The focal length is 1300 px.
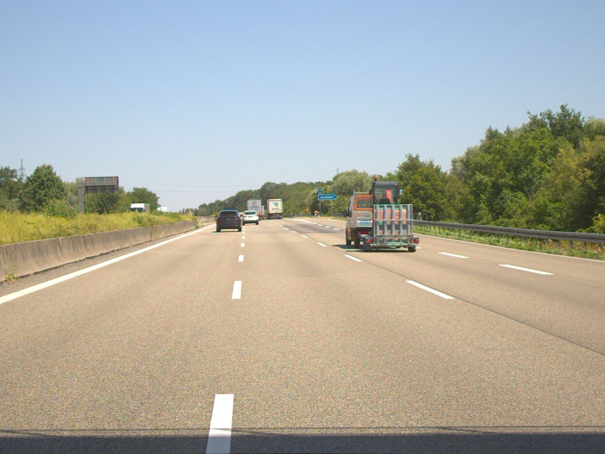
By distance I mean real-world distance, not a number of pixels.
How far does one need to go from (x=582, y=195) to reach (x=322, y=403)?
52761 millimetres

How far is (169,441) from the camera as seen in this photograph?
28.4ft

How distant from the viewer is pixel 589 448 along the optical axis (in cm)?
847

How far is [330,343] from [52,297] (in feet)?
30.2

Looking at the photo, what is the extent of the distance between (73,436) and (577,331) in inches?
370

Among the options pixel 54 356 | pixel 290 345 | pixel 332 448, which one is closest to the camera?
pixel 332 448

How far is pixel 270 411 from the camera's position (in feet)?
32.7

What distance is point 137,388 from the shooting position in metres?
11.2

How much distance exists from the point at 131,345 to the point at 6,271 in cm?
1254

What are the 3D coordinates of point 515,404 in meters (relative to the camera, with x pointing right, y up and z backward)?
(1.71, -1.41, -10.41)

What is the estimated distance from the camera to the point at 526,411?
1001 cm

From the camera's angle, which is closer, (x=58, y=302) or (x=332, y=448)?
(x=332, y=448)

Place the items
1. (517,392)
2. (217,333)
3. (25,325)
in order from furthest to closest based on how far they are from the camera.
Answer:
(25,325)
(217,333)
(517,392)

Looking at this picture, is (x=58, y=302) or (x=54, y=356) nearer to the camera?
(x=54, y=356)

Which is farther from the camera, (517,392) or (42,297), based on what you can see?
(42,297)

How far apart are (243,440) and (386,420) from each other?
129 centimetres

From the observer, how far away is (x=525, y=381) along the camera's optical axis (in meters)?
11.9

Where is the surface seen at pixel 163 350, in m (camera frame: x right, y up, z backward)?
(-1.54, -1.36, -14.38)

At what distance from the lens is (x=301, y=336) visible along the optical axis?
52.6 ft

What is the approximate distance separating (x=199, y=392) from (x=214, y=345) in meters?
3.85

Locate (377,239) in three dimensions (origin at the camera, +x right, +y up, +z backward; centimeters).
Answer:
(296, -50, -5080)

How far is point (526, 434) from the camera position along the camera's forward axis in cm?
907

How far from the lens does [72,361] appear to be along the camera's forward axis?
525 inches
